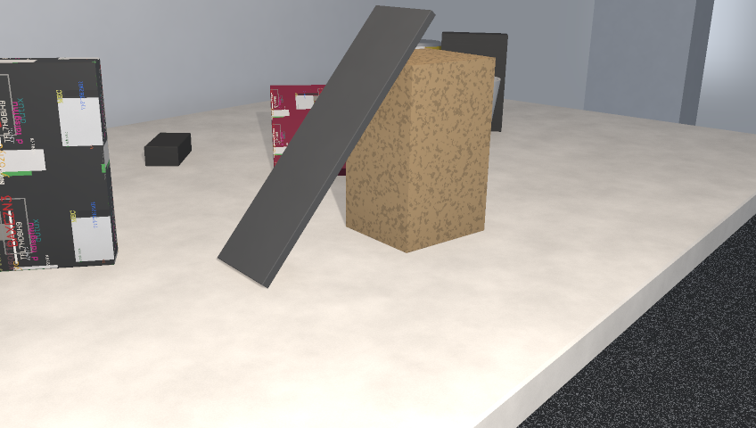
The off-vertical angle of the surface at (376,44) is 40°.
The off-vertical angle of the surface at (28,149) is 0°.
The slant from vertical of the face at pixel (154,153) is 0°.
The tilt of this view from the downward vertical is 72°.
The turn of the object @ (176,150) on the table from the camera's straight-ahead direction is 2°.
